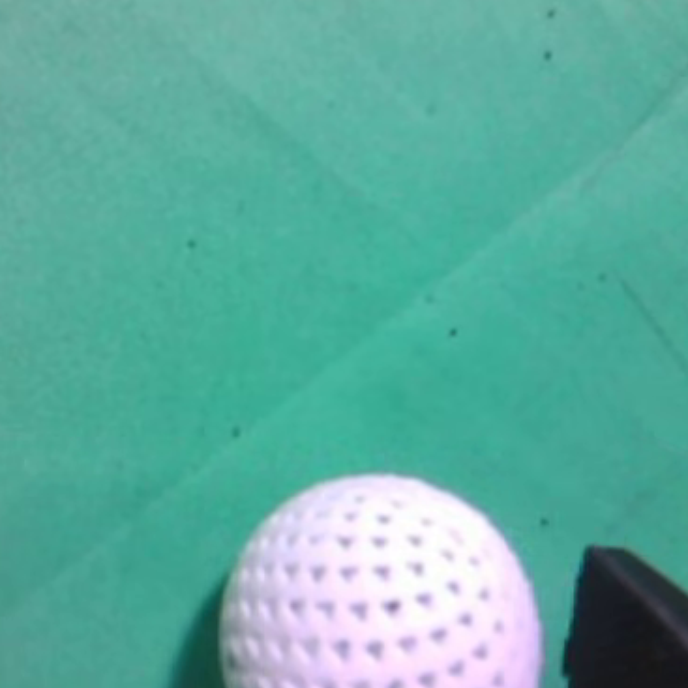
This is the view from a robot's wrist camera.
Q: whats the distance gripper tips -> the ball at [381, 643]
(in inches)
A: 1.0 in
